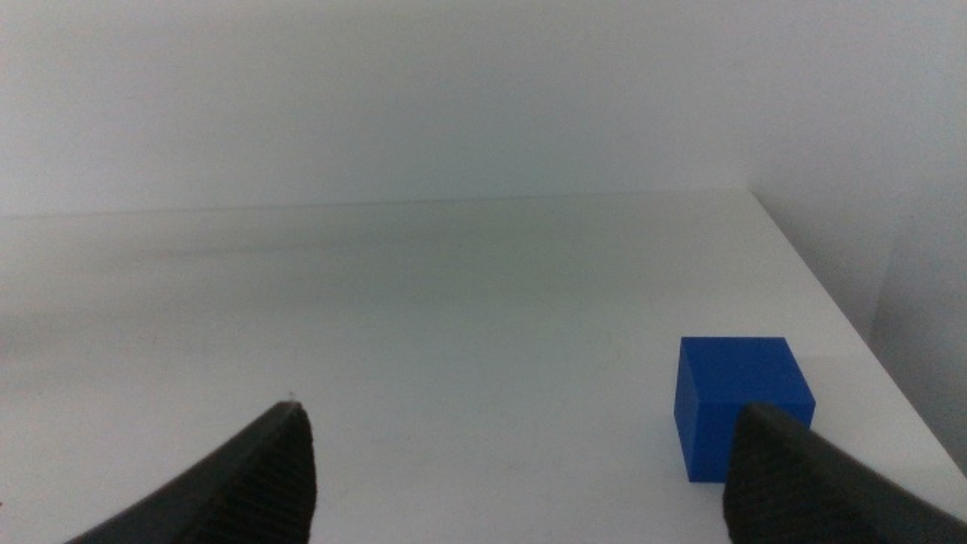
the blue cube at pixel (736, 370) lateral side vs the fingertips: right
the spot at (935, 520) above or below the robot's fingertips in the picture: below
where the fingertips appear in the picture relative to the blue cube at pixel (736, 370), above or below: below
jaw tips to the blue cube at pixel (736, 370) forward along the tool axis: 7.5 inches
